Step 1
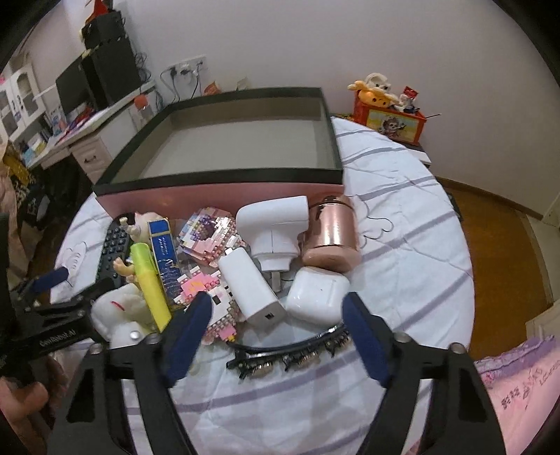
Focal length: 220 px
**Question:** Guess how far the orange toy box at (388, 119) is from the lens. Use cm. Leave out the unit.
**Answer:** 75.7

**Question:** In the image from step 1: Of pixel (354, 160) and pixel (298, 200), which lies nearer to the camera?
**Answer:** pixel (298, 200)

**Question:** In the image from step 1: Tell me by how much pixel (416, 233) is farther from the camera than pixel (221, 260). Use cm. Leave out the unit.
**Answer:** 3.4

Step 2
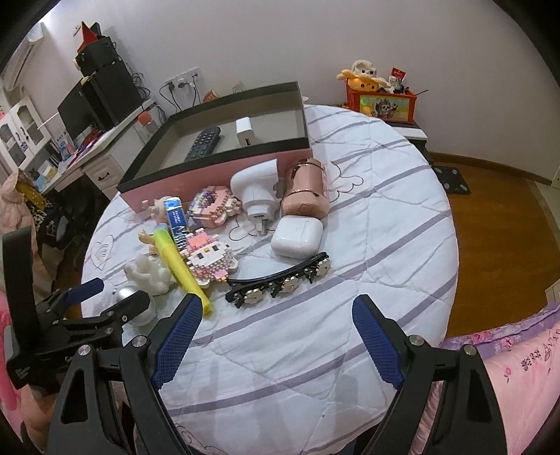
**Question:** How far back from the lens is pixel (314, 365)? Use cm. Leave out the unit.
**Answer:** 13.8

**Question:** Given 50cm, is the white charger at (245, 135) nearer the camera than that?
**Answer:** yes

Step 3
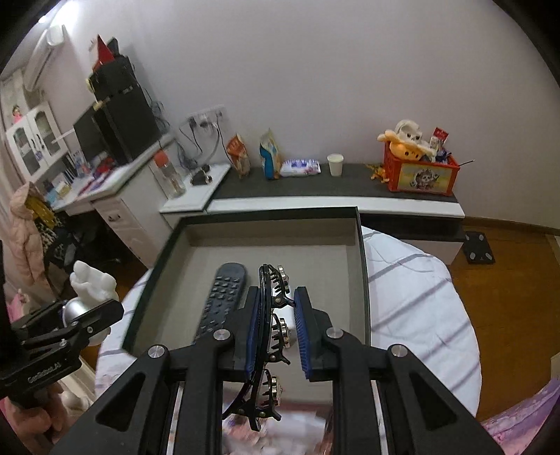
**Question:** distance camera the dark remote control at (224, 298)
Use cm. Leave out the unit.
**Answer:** 26.4

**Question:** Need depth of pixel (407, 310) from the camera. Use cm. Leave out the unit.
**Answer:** 21.6

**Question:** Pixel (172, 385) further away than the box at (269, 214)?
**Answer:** no

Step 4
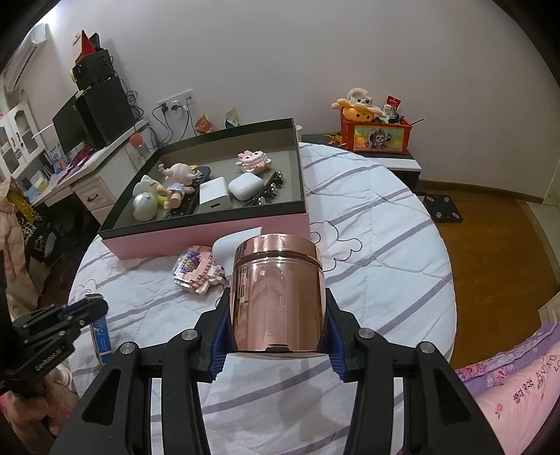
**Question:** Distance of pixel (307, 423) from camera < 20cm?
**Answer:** yes

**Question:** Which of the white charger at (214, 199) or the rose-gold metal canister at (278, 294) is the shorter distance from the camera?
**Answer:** rose-gold metal canister

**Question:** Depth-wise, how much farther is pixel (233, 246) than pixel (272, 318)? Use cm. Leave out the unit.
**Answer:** 11.1

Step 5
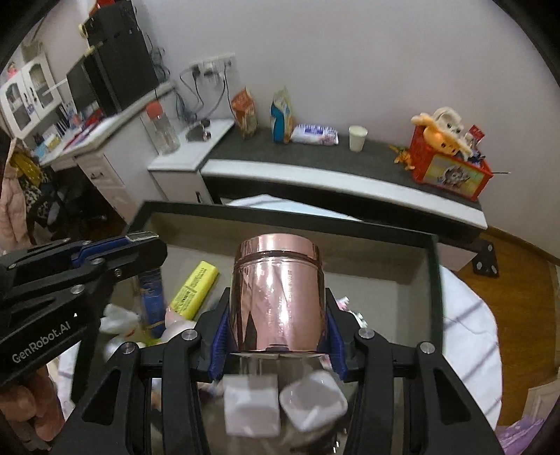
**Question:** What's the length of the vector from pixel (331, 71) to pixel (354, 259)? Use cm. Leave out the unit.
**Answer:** 82.8

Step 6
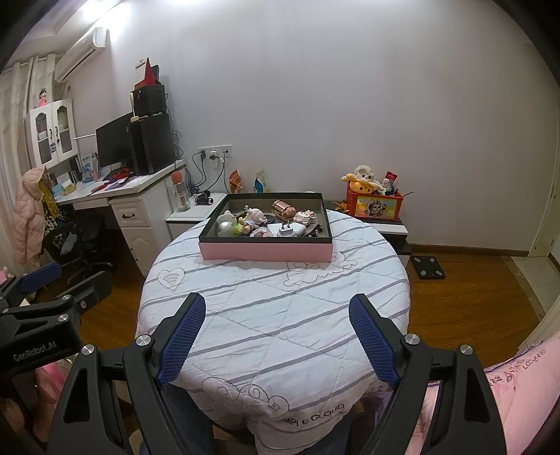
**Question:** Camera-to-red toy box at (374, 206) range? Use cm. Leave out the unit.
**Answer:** 116.4

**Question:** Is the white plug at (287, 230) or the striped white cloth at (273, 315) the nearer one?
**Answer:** striped white cloth

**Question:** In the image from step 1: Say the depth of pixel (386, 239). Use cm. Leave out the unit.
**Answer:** 18.4

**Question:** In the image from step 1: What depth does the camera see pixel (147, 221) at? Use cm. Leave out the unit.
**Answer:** 17.8

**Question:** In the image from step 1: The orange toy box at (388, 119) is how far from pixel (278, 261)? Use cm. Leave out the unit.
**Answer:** 95.6

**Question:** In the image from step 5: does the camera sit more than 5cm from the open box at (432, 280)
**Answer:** yes

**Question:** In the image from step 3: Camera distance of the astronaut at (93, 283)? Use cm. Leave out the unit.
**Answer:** 15.9

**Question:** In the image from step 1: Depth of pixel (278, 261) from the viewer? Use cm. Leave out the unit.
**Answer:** 16.2

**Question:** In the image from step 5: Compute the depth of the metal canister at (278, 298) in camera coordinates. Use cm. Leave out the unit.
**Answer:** 8.1

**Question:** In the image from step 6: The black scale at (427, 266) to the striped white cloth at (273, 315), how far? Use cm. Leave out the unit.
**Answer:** 156.8

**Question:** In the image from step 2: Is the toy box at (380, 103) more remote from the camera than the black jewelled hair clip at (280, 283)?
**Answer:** yes

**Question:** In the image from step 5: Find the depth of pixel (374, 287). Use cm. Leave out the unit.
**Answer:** 18.0

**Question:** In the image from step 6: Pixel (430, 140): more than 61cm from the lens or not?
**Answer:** yes

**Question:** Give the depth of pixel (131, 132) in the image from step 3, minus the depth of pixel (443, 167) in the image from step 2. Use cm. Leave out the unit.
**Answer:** -29.2

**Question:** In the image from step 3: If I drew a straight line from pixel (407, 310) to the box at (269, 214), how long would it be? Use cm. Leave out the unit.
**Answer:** 22.6

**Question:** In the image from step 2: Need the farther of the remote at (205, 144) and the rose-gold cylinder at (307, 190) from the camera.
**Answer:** remote

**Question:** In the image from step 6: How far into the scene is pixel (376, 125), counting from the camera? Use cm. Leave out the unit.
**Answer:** 112.0

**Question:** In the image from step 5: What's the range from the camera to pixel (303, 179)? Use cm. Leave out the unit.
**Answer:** 71.4

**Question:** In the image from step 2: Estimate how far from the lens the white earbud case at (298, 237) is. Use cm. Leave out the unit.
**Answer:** 18.6

